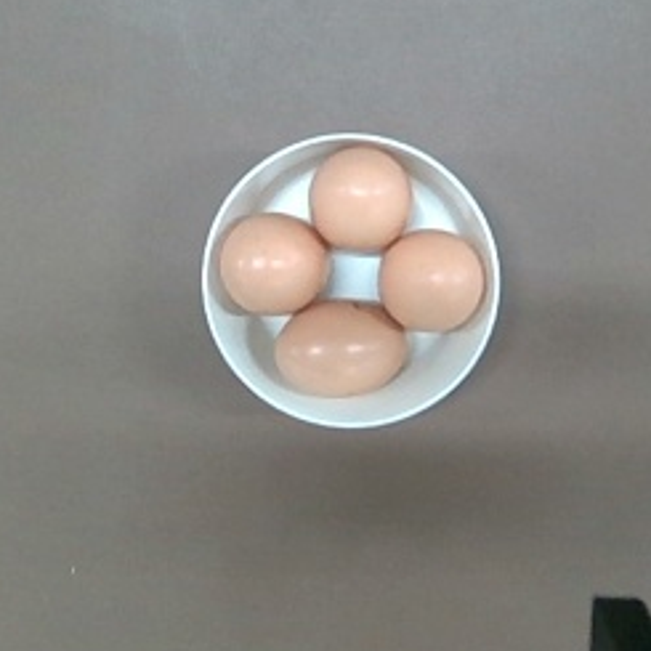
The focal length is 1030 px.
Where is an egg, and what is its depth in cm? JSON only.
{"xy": [338, 346], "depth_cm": 41.9}
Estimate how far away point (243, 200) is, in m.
0.423
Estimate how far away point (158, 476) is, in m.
0.475
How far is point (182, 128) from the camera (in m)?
0.456
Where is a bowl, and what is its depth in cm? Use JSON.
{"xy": [280, 184], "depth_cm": 43.2}
